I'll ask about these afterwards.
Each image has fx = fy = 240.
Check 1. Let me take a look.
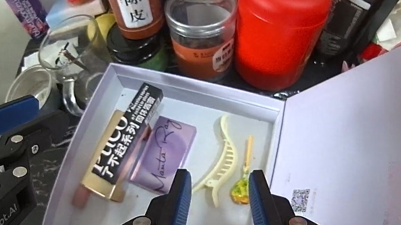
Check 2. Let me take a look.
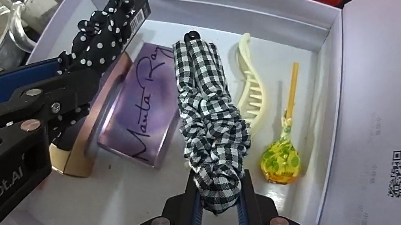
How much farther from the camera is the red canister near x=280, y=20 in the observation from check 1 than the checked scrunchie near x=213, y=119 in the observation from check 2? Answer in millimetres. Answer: 105
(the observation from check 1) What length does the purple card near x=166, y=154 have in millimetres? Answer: 88
